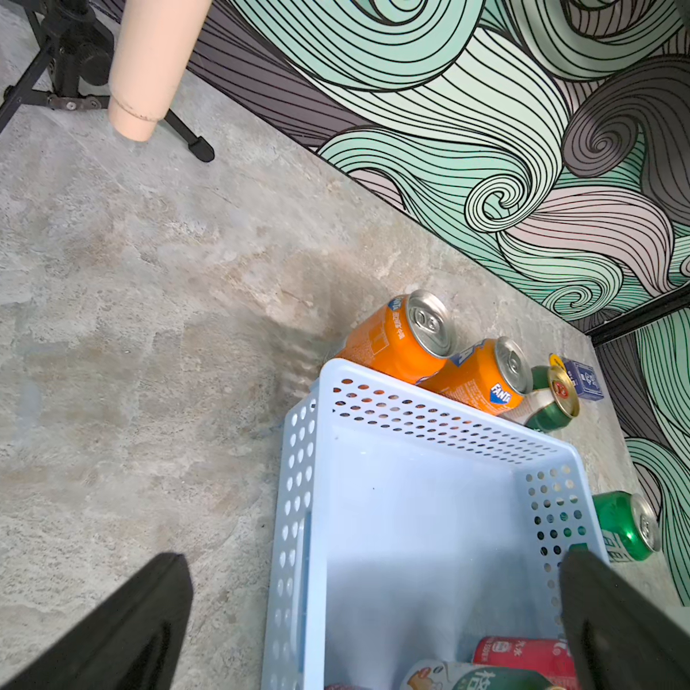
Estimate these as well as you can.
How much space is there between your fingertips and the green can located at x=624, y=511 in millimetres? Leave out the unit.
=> 406
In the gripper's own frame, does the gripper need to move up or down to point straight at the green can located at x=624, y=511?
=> down
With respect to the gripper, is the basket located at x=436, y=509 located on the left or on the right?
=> right
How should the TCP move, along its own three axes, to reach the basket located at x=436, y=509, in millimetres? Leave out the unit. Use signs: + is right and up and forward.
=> +61, -208, +207
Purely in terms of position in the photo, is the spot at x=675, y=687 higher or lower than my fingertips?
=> lower
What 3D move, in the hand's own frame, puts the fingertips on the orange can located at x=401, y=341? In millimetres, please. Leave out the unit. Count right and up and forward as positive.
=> +20, -33, +192
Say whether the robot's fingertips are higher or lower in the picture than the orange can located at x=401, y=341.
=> lower
